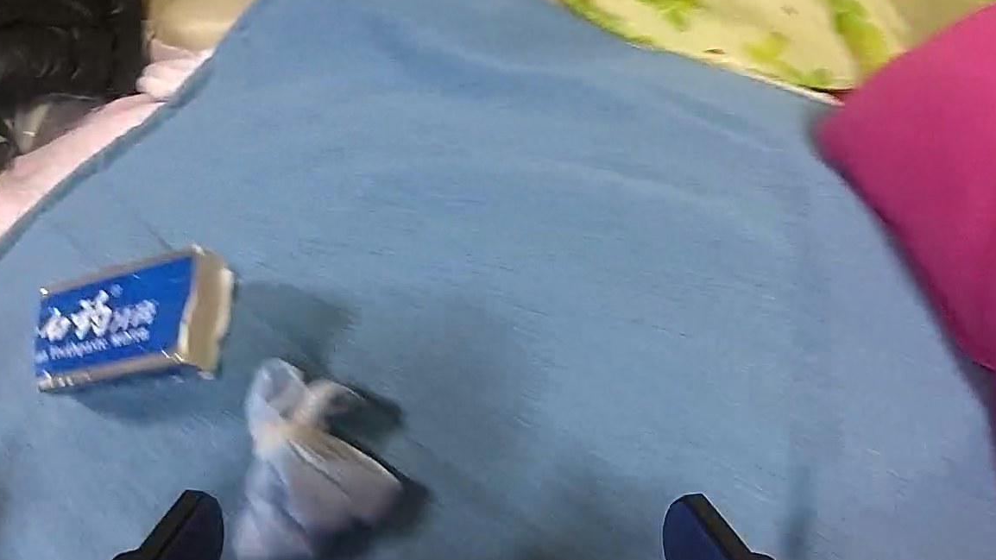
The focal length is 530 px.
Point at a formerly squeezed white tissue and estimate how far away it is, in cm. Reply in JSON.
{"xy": [308, 487], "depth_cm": 15.9}
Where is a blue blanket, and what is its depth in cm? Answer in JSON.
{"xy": [605, 278], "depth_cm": 24.0}
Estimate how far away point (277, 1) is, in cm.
44.8
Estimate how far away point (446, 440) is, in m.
0.195
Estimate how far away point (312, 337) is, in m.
0.232
